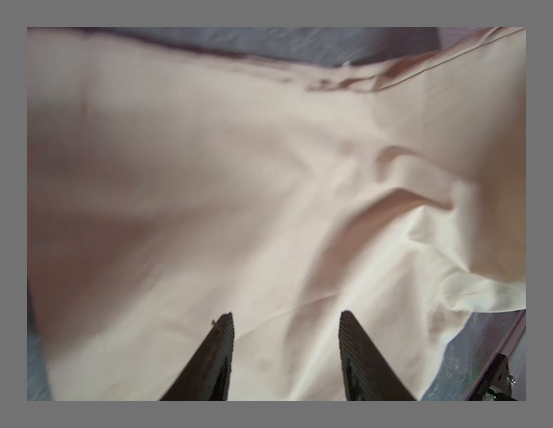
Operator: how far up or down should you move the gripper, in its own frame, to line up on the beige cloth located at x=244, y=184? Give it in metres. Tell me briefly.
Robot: Should be 0.019 m up.
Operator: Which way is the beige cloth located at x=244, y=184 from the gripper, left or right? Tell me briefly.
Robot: Left.
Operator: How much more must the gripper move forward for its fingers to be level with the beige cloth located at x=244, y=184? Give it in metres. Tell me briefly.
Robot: Estimated 0.089 m.
